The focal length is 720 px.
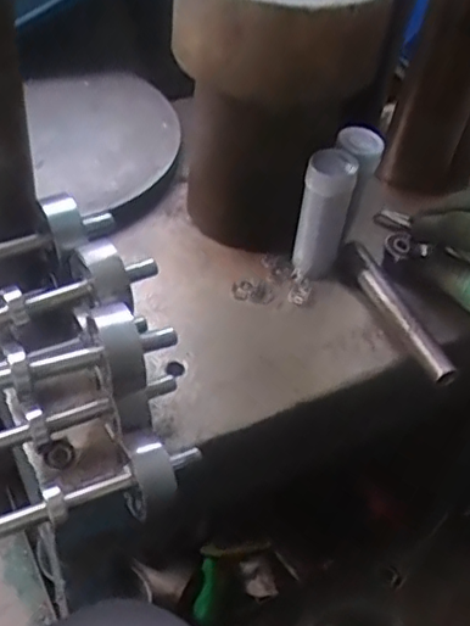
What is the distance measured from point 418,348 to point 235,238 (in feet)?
0.580

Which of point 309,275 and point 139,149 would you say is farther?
point 139,149

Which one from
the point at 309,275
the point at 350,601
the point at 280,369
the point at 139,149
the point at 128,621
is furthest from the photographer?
the point at 350,601

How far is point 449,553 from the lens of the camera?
86.6cm

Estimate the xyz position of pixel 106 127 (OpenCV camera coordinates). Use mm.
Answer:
(-121, -175, 673)

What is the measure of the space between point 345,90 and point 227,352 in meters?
0.205

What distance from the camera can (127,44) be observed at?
831mm

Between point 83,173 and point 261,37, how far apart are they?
237mm

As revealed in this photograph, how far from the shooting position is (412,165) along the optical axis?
68.7cm

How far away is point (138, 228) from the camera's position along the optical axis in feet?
1.989

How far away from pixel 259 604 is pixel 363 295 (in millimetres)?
442

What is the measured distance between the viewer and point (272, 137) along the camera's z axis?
507 millimetres

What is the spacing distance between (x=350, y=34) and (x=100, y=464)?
12.56 inches

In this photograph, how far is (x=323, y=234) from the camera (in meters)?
0.554

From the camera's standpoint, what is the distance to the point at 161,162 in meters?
0.638

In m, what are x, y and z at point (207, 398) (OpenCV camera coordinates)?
(-0.019, 0.060, 0.499)

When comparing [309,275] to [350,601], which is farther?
[350,601]

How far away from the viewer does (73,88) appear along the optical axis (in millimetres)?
704

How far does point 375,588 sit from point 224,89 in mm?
624

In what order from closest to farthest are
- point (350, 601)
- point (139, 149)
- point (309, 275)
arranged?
point (309, 275) < point (139, 149) < point (350, 601)

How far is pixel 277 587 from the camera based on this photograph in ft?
2.756

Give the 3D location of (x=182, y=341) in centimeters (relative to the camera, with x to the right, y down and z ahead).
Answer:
(-3.9, 2.1, 53.2)

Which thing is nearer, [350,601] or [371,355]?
[371,355]
